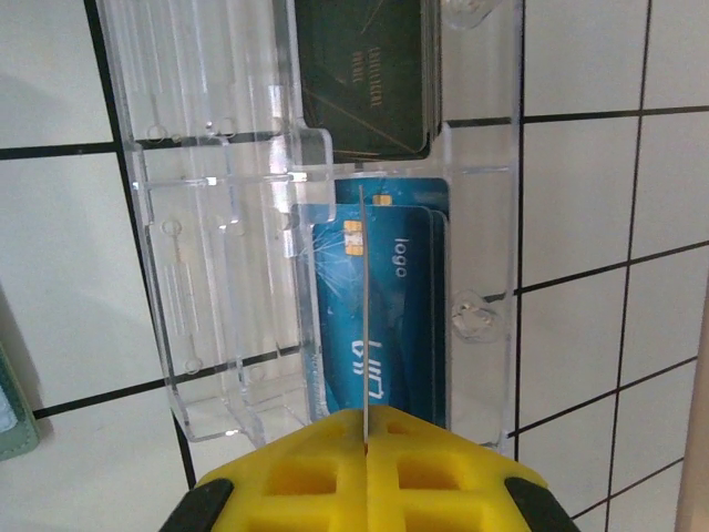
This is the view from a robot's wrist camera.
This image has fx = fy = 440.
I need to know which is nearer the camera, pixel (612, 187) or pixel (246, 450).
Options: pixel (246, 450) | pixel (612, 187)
pixel (246, 450)
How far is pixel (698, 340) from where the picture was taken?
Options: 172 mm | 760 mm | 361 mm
361 mm
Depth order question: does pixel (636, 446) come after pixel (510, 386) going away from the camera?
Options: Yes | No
Yes
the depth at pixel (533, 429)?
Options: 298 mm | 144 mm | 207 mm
298 mm
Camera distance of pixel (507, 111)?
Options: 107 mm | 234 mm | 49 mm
234 mm
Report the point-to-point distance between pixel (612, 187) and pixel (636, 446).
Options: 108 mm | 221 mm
221 mm
